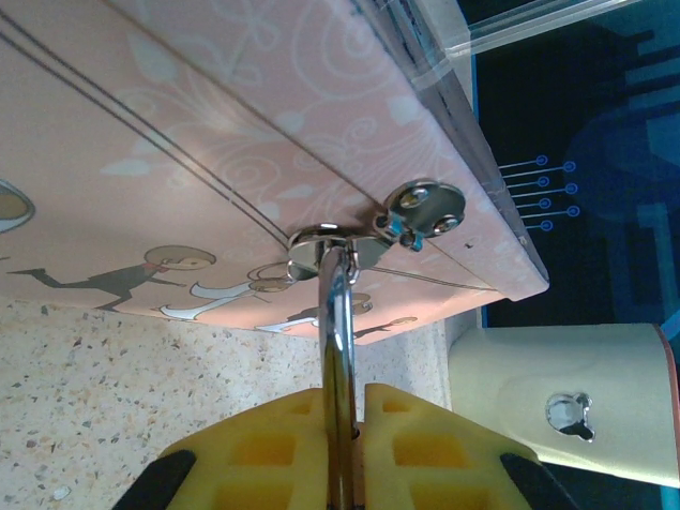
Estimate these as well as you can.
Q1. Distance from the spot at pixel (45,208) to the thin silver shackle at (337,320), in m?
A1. 0.052 m

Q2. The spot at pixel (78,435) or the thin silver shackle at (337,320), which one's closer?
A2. the thin silver shackle at (337,320)

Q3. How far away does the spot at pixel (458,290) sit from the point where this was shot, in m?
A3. 0.139 m

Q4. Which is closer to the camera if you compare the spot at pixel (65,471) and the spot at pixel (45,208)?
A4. the spot at pixel (45,208)

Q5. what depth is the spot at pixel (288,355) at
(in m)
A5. 0.234 m

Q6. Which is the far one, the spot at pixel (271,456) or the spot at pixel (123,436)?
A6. the spot at pixel (123,436)

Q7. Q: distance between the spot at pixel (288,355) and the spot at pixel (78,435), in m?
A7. 0.113 m

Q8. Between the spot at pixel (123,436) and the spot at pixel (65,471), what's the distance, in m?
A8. 0.020 m

